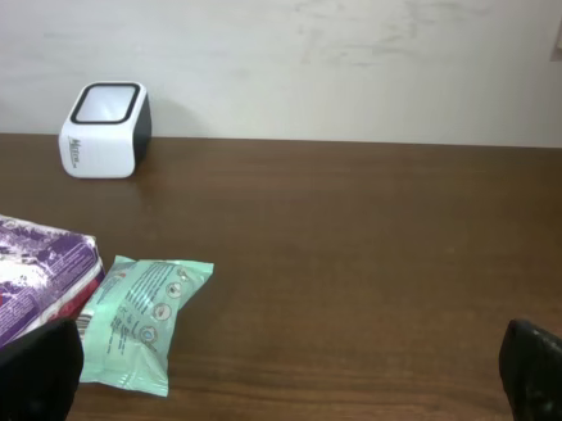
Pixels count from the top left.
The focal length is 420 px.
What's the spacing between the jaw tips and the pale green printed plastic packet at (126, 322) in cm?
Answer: Measured from the fingertips, the pale green printed plastic packet at (126, 322) is 20.0 cm away.
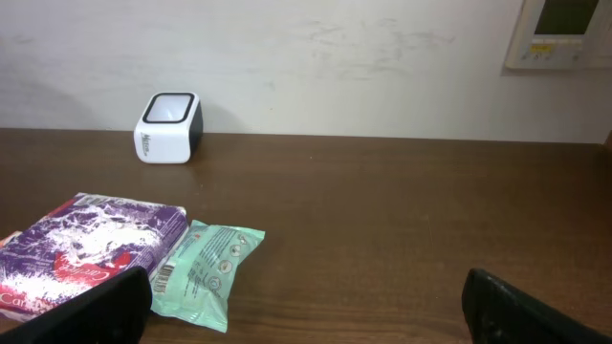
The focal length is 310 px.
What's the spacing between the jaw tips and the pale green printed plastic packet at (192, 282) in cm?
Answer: Measured from the fingertips, the pale green printed plastic packet at (192, 282) is 19.4 cm away.
